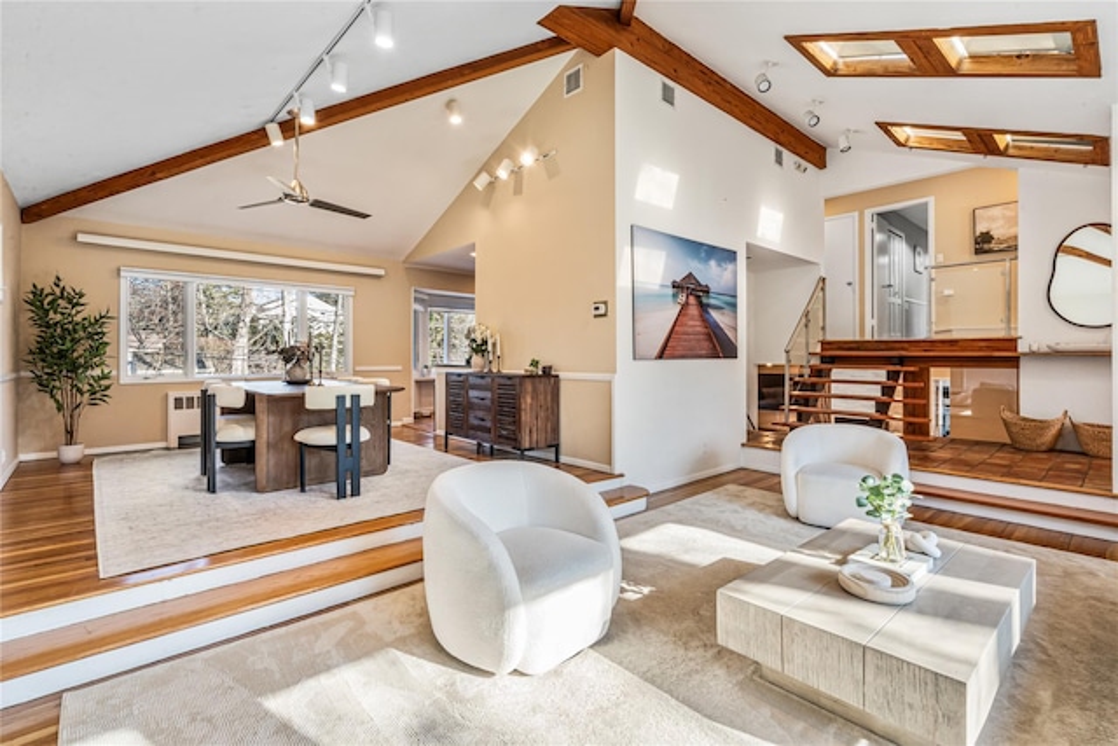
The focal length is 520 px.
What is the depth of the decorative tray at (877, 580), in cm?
203.5
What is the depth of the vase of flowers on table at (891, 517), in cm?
222.9
